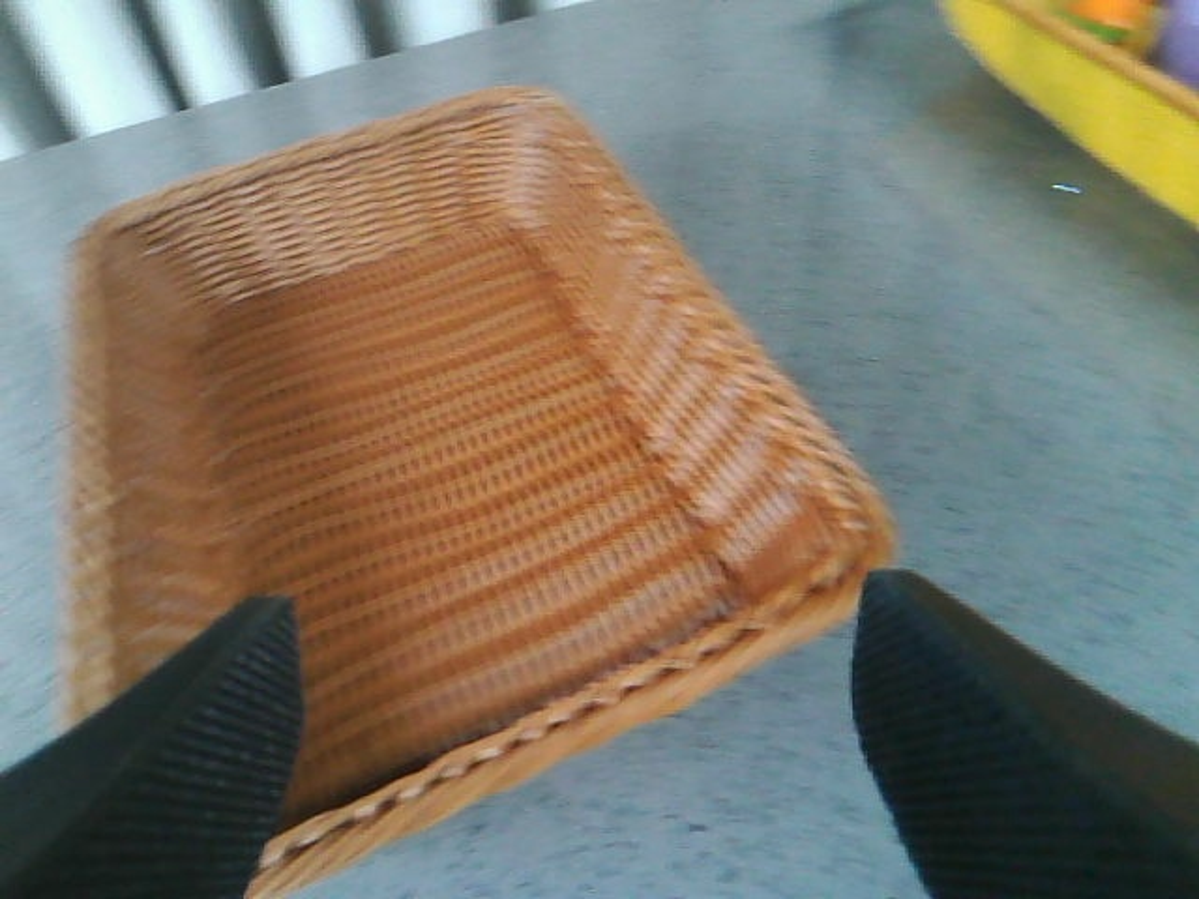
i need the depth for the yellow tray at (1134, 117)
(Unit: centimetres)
42.3 cm
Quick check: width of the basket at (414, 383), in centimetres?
24.1 cm
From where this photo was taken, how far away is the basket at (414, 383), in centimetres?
41.1 cm
